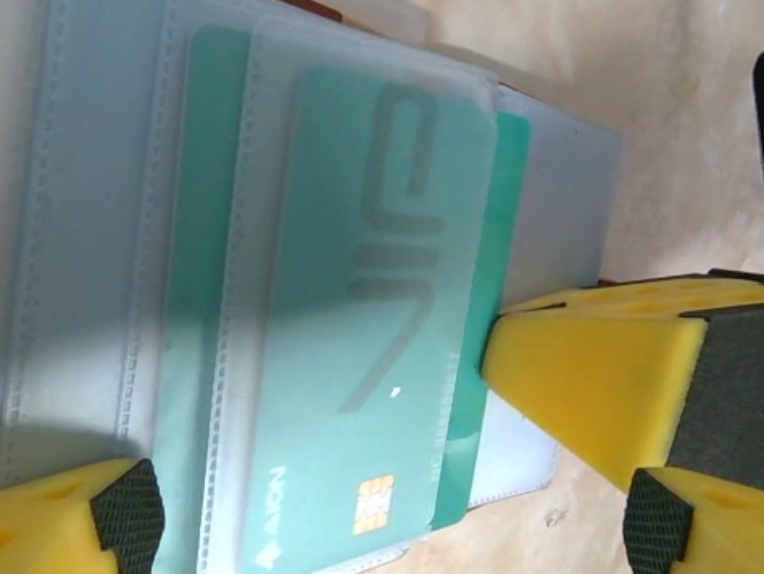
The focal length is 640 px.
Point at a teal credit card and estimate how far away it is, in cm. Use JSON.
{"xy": [390, 160], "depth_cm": 10.2}
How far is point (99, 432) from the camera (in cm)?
8.3
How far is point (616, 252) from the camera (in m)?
0.20
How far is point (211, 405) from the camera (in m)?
0.09
